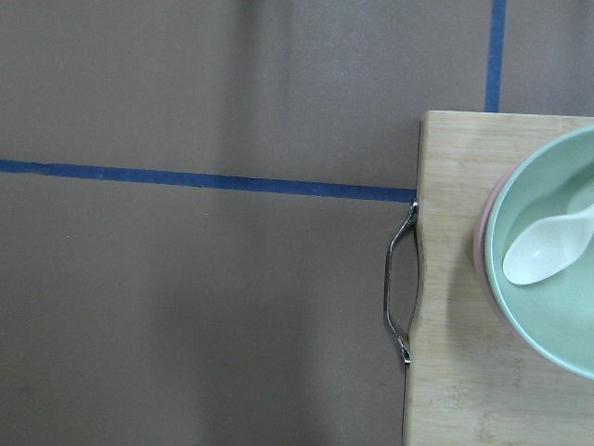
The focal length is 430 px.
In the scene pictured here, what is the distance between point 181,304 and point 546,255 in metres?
0.251

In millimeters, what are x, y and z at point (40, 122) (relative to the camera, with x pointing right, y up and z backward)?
(-202, 78, -335)

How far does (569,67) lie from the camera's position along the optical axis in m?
0.311

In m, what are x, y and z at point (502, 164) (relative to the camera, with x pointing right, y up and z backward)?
(0.141, 0.039, -0.297)

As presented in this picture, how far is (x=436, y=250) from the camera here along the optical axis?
0.299m

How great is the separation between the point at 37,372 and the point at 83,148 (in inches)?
6.93

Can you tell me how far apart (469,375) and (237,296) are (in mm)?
173

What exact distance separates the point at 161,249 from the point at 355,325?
15.6 centimetres

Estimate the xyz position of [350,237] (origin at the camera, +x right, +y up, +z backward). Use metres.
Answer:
(0.039, -0.012, -0.317)

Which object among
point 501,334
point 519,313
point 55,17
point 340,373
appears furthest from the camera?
point 55,17

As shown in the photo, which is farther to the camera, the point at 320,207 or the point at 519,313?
the point at 320,207

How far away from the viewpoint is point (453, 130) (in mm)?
300

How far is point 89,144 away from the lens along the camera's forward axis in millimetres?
332

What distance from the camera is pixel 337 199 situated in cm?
31.9

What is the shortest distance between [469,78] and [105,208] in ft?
0.952

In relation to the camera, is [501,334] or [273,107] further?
[273,107]

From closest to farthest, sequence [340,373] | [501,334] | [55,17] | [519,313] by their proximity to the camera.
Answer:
[519,313], [501,334], [340,373], [55,17]

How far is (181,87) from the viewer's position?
1.078 feet

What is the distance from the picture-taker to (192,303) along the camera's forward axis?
1.060ft

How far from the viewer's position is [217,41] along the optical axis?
0.328 metres

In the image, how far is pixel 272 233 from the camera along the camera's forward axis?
32.1 cm

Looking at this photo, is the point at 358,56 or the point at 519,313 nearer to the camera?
the point at 519,313

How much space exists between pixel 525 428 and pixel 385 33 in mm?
297
